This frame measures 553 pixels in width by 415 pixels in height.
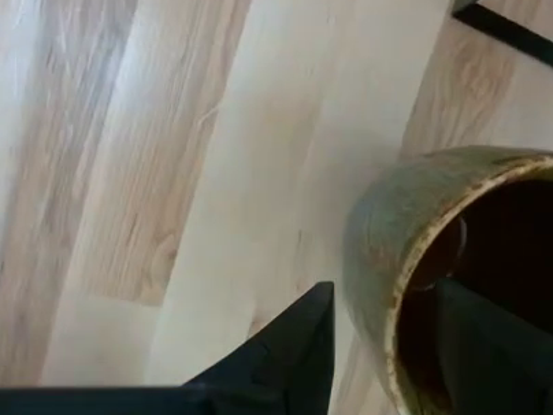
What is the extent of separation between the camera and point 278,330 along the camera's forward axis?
7.7cm

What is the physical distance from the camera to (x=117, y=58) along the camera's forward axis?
0.676 ft

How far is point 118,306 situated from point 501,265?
0.181 metres

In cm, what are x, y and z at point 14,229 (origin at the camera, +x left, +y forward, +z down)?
(11.5, 21.5, 1.0)

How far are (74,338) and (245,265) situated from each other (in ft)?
0.289

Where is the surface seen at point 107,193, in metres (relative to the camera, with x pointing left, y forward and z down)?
(0.076, 0.216, -0.006)

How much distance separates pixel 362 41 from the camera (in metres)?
0.213

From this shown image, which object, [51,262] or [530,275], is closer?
[530,275]

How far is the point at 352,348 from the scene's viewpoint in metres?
0.241

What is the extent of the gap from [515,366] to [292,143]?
0.170 metres

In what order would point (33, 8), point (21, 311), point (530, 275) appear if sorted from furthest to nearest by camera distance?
point (21, 311) → point (33, 8) → point (530, 275)

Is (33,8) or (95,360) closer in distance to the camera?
(33,8)

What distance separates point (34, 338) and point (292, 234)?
0.131m

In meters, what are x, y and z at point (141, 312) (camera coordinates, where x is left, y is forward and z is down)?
(0.065, 0.227, 0.052)

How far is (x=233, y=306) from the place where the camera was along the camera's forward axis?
9.08 inches

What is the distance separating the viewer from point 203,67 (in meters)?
0.209

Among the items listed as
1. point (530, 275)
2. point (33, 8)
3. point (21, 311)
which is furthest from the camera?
point (21, 311)

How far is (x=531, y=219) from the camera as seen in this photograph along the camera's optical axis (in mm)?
167

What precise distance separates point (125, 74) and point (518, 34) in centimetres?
19.4

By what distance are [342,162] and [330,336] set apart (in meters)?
0.144

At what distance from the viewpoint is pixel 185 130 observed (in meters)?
0.214

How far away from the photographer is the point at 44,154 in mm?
210
